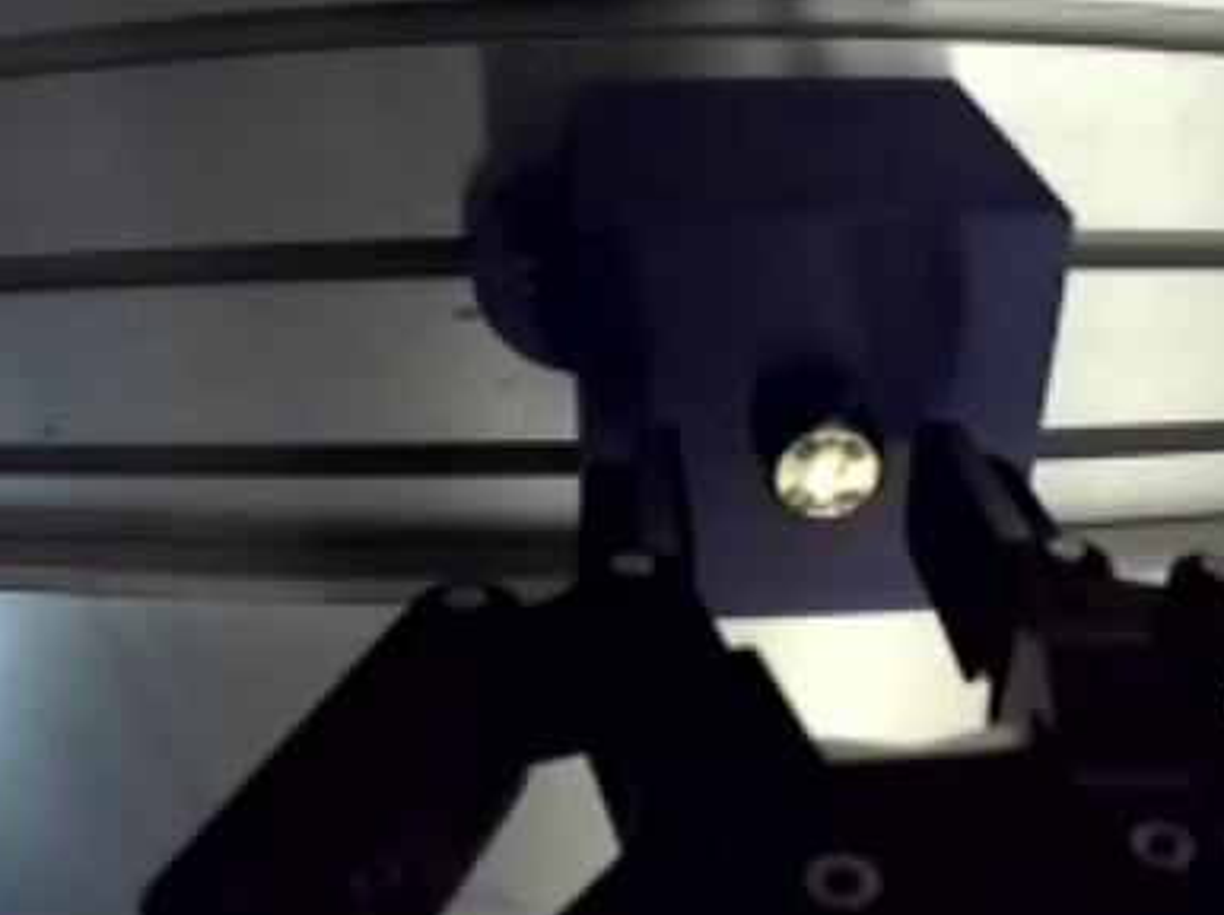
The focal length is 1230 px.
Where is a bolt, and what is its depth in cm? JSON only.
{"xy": [825, 468], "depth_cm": 17.8}
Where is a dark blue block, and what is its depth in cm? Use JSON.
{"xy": [818, 220], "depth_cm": 16.9}
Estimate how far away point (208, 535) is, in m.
0.289
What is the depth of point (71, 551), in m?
0.288
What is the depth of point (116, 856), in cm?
33.7
